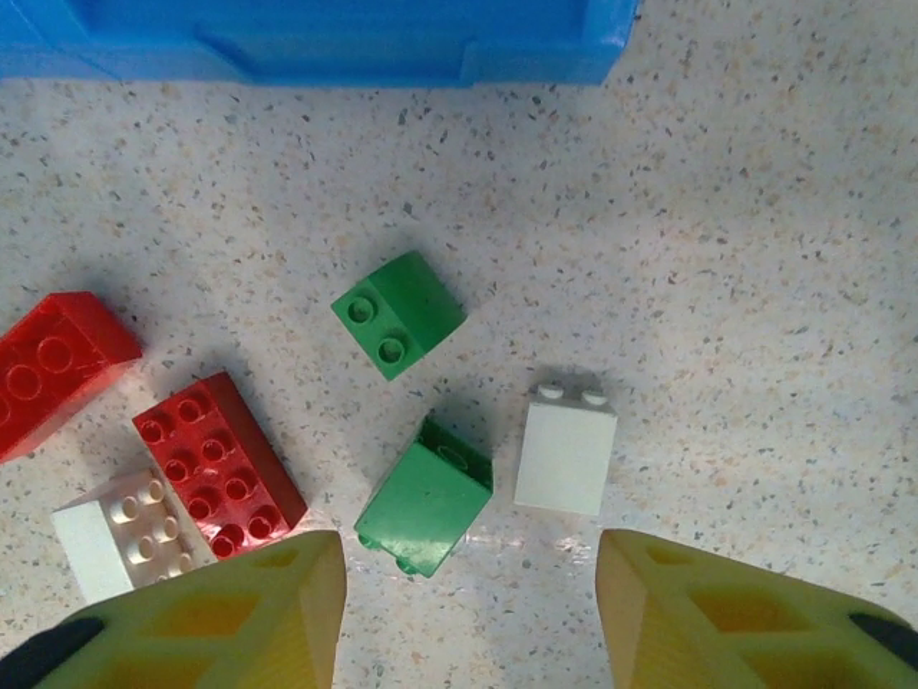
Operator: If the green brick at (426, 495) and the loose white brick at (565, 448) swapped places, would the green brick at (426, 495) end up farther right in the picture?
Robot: yes
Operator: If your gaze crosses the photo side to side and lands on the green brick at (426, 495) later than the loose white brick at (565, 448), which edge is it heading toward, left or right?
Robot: left
